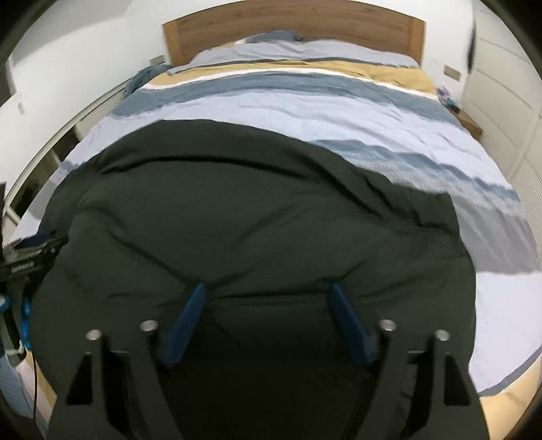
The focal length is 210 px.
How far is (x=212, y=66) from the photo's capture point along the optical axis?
902mm

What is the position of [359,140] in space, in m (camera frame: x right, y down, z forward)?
(0.186, -0.177, 0.366)

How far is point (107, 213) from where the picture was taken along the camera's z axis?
0.118 meters

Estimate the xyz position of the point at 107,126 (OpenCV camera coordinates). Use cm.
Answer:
(-68.4, -43.3, 60.8)

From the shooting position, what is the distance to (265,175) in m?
0.134

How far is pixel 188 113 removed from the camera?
0.533m

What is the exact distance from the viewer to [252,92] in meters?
0.575

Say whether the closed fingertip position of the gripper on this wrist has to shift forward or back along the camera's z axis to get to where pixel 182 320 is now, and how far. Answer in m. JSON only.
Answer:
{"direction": "back", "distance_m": 0.055}

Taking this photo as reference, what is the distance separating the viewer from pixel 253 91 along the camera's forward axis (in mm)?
578

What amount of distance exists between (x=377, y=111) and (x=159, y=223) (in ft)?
1.976

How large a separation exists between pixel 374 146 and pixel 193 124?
0.358 m

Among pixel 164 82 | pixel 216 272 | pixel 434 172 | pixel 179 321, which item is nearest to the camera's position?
pixel 179 321

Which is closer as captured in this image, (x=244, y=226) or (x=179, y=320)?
(x=179, y=320)

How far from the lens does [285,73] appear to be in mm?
709

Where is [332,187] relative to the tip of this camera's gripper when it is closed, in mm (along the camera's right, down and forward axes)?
(44, -65, 10)

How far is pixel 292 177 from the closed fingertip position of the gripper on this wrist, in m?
0.073

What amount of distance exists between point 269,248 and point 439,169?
418 millimetres

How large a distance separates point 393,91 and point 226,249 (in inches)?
37.19

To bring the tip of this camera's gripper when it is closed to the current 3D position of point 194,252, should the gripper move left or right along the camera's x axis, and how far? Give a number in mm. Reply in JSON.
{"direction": "left", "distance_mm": 43}

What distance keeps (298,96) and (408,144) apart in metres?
0.347

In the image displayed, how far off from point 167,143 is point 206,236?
0.076 meters

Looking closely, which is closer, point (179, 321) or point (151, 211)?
point (179, 321)

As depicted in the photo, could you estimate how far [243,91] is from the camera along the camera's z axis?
23.30 inches

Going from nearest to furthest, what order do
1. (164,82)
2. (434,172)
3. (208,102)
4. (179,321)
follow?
(179,321), (434,172), (208,102), (164,82)

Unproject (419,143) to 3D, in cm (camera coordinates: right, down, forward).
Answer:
(35.7, -20.0, 36.6)

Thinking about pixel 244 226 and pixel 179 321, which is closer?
pixel 179 321

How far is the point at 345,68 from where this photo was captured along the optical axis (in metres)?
0.744
